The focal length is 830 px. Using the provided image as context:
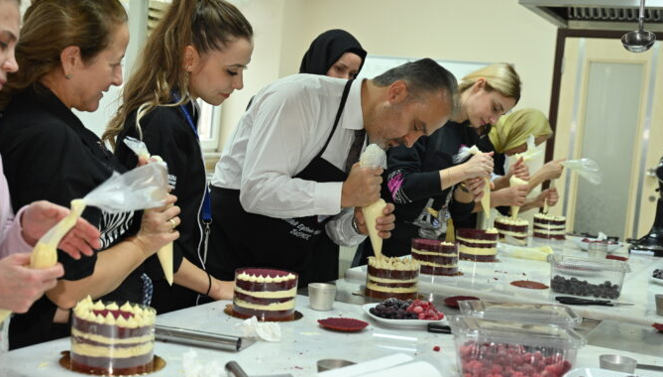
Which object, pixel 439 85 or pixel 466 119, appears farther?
pixel 466 119

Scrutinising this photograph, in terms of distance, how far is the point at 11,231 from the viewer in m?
1.69

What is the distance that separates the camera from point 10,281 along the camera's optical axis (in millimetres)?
1448

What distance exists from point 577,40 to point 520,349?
5537mm

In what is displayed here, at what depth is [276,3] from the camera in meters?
7.40

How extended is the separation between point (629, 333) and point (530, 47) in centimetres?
485

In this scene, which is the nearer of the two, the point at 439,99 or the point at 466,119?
the point at 439,99

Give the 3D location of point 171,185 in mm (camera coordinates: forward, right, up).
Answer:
(2368, -455, 10)

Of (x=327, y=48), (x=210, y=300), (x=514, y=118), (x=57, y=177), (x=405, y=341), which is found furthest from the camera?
(x=514, y=118)

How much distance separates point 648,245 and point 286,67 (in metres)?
3.90

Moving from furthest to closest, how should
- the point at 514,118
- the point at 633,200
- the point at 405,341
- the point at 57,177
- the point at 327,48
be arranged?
the point at 633,200 > the point at 514,118 > the point at 327,48 > the point at 405,341 > the point at 57,177

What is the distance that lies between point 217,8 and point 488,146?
274 centimetres

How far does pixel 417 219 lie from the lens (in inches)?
159

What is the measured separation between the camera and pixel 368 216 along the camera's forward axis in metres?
3.00

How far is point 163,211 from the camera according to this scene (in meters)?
2.00

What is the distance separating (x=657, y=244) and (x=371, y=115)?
2.56 metres

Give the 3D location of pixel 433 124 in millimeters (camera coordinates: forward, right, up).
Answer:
(2940, 362, 226)

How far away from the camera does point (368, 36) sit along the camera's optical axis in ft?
25.1

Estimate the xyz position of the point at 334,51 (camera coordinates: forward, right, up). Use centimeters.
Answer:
(396, 1, 65)

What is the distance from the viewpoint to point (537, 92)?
23.0 ft

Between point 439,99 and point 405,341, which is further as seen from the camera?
point 439,99

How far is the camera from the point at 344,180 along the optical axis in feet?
9.97

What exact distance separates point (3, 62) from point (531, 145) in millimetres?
4059
